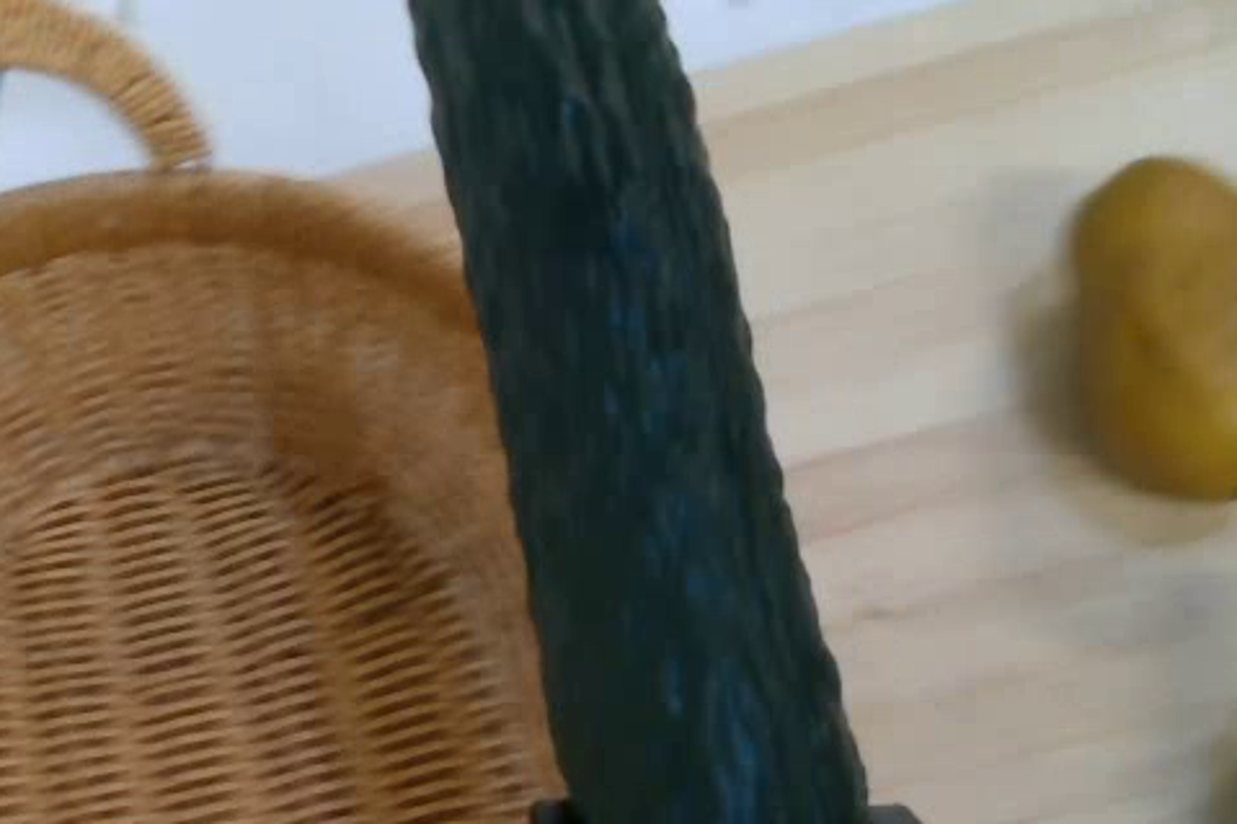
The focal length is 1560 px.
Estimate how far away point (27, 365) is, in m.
0.443
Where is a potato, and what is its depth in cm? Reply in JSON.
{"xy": [1173, 326], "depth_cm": 38.3}
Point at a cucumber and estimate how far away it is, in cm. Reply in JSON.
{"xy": [657, 543], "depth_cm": 16.4}
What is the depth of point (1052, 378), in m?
0.443
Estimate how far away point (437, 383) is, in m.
0.433
